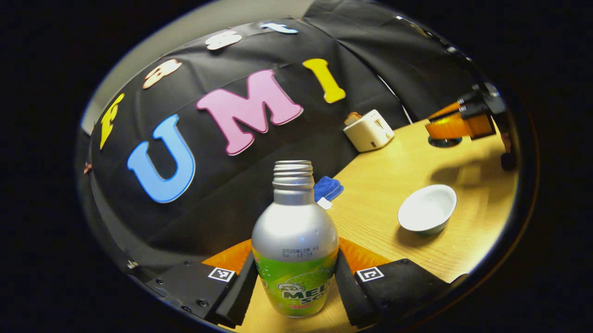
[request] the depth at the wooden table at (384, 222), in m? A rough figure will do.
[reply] In camera coordinates, the wooden table at (384, 222) has a depth of 0.20 m.
